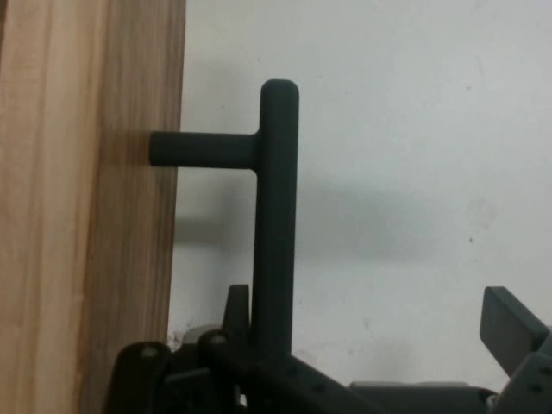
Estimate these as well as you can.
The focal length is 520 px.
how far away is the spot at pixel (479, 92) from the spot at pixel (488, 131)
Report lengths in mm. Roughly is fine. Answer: About 21 millimetres.
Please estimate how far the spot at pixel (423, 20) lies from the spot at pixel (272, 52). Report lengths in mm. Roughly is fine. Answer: Close to 81 millimetres.
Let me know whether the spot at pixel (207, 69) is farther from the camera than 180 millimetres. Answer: yes
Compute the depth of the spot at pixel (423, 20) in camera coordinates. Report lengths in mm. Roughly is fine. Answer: Close to 275 millimetres.
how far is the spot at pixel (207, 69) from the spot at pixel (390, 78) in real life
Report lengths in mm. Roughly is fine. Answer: That's roughly 95 millimetres.
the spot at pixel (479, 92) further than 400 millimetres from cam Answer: no
